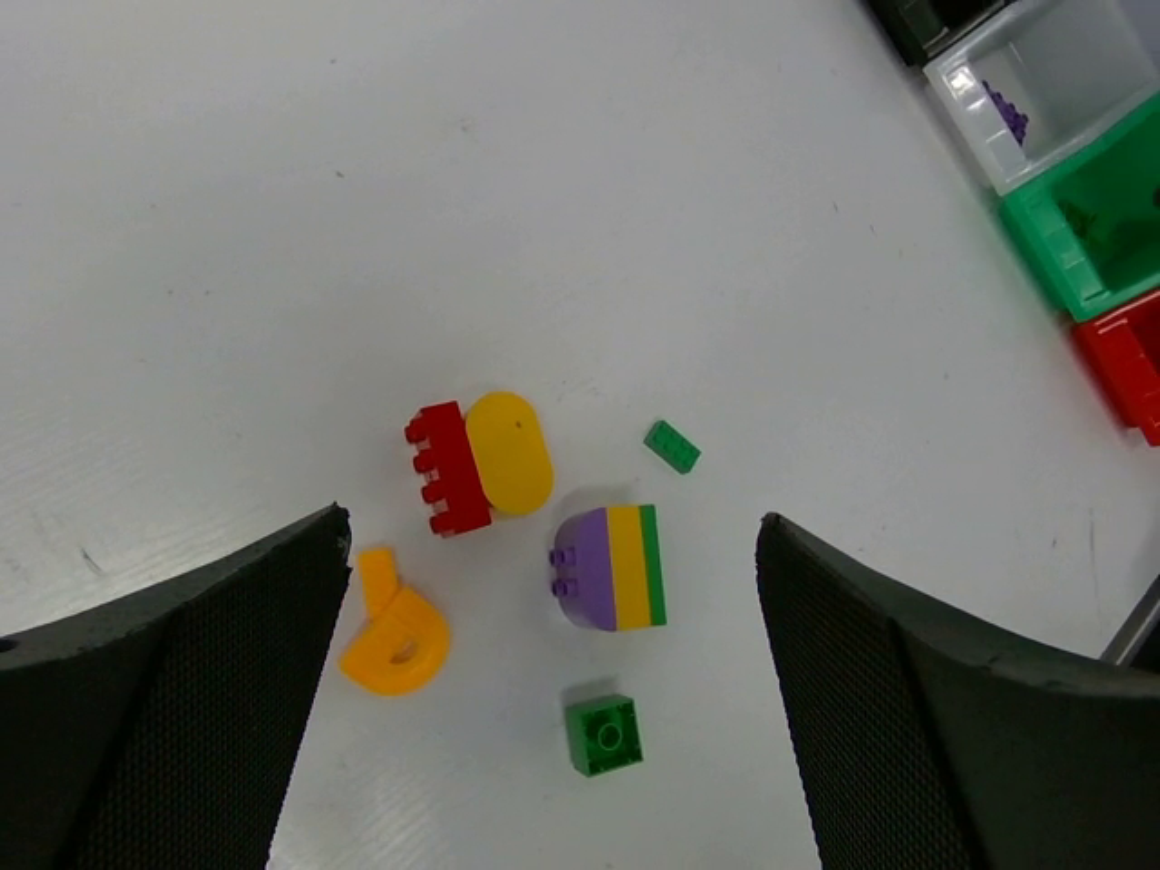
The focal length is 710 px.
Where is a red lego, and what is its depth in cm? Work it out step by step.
Location: (437, 430)
Edges: (428, 407), (464, 532)
Apparent size = sqrt((464 - 428)^2 + (532 - 407)^2) = 130 px
Real size: about 6.3 cm
Depth = focal length * real size / apparent size = 710 * 6.3 / 130 = 34.4 cm
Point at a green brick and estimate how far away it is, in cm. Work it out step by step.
Location: (602, 725)
Edges: (596, 700), (609, 771)
Apparent size = sqrt((609 - 596)^2 + (771 - 700)^2) = 72 px
Real size: about 3.6 cm
Depth = focal length * real size / apparent size = 710 * 3.6 / 72 = 35.5 cm
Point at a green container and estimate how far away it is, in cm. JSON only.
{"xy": [1081, 222], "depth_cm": 59.0}
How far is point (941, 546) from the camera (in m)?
0.498
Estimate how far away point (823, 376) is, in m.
0.486
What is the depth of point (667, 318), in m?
0.446
